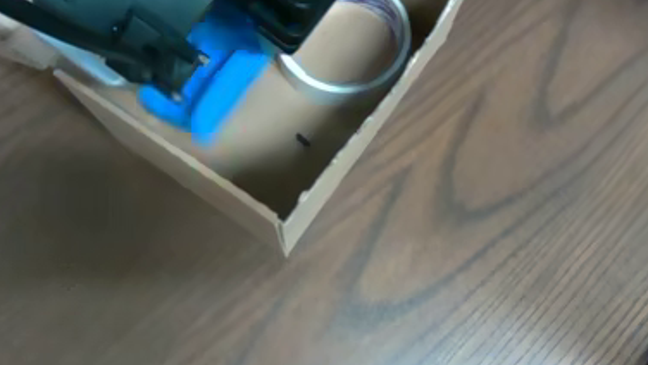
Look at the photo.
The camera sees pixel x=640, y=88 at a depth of 39.8 cm.
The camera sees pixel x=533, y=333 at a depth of 34.6 cm.
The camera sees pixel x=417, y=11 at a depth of 37.9 cm.
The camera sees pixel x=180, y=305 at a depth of 34.7 cm.
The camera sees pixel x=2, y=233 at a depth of 35.8 cm.
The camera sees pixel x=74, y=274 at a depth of 35.2 cm.
